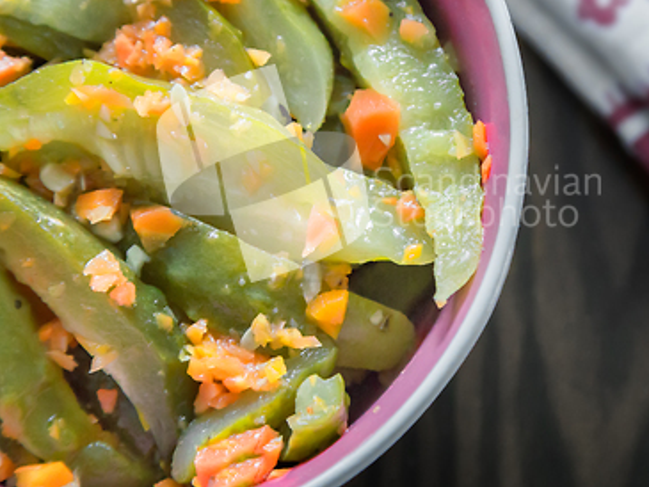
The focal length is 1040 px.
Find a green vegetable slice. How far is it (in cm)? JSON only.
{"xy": [381, 59], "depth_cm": 20.2}
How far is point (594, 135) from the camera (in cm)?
26.3
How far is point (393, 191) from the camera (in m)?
0.20
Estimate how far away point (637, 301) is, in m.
0.26
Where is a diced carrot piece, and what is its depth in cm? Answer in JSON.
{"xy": [372, 125], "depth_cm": 20.0}
